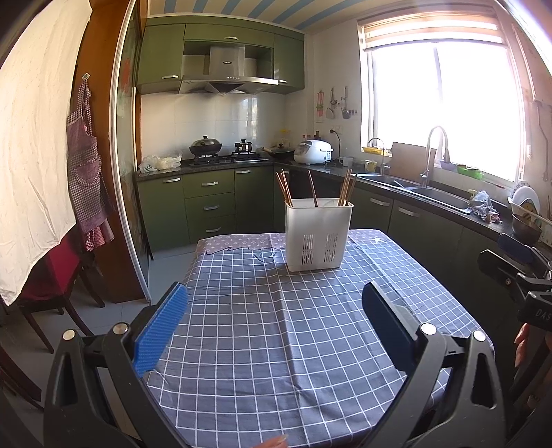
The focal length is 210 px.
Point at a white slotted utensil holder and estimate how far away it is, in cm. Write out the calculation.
Position in the image: (318, 238)
Opposite edges: (319, 198), (319, 268)
Apparent size = 268 - 198 = 70 px
Physical size: about 16.4 cm
Distance from the camera = focal length * physical size / apparent size = 210 * 16.4 / 70 = 49.2 cm
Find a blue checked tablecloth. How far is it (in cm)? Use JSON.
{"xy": [276, 331], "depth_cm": 32.0}
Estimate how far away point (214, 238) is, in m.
0.644
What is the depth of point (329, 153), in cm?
174.2
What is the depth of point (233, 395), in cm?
20.9
